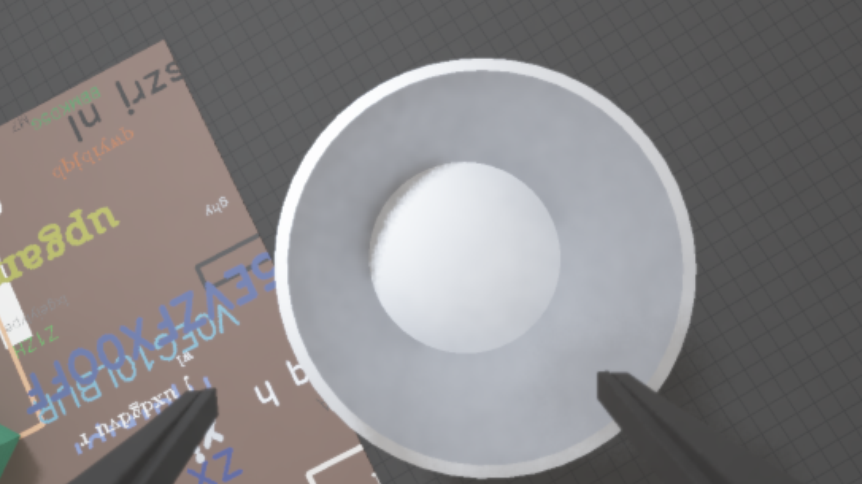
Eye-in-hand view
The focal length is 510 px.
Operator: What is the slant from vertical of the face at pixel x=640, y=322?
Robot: about 10 degrees
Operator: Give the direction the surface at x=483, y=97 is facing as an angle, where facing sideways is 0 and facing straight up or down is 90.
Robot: about 11 degrees
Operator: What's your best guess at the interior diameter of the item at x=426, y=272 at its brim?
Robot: about 5 inches
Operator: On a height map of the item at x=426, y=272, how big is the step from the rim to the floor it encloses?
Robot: about 3 inches
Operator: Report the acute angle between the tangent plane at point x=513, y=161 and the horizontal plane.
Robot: about 70 degrees
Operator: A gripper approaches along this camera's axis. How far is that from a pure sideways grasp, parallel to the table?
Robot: about 89 degrees
